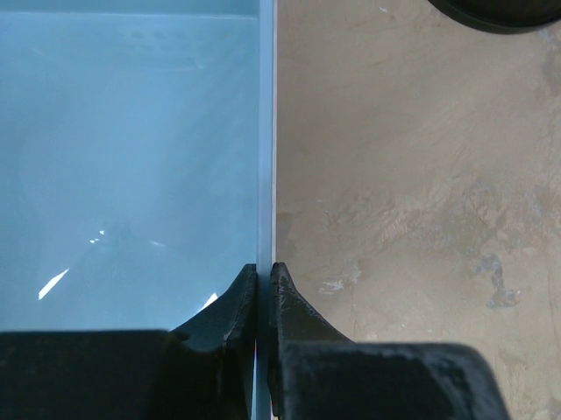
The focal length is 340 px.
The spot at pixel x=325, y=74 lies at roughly 338 millimetres from the camera.
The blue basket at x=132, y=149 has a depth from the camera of 259 millimetres.
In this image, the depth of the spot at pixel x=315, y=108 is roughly 336 millimetres.
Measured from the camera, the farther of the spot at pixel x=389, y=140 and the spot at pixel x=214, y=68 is the spot at pixel x=389, y=140.
